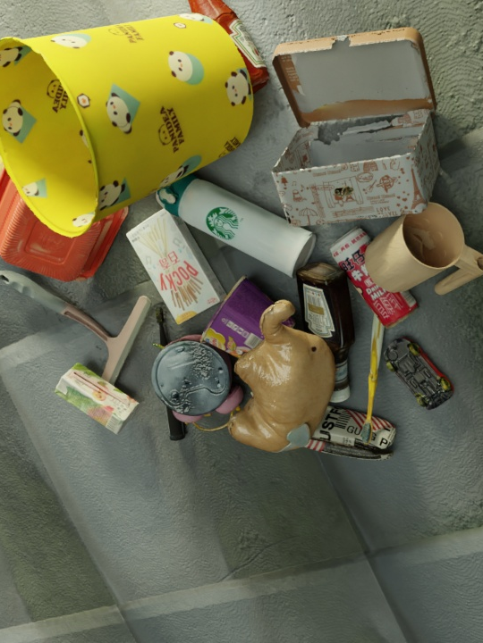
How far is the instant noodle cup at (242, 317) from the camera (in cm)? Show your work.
Opposite edges: (260, 288), (219, 349)
Real size across the view ≈ 10.1 cm
Apparent size = sqrt((260 - 219)^2 + (349 - 288)^2) = 73 px
Focal length ≈ 820 px
Distance = focal length * real size / apparent size = 820 * 10.1 / 73 = 113.5 cm
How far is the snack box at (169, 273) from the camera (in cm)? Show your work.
Opposite edges: (149, 216), (203, 311)
Real size across the view ≈ 16.0 cm
Apparent size = sqrt((203 - 149)^2 + (311 - 216)^2) = 109 px
Distance = focal length * real size / apparent size = 820 * 16.0 / 109 = 120.4 cm
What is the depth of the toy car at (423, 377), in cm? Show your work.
Opposite edges: (390, 341), (442, 403)
Real size across the view ≈ 10.8 cm
Apparent size = sqrt((442 - 390)^2 + (403 - 341)^2) = 81 px
Distance = focal length * real size / apparent size = 820 * 10.8 / 81 = 109.3 cm
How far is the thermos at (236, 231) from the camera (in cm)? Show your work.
Opposite edges: (165, 187), (309, 259)
Real size across the view ≈ 21.8 cm
Apparent size = sqrt((309 - 165)^2 + (259 - 187)^2) = 161 px
Distance = focal length * real size / apparent size = 820 * 21.8 / 161 = 111.0 cm
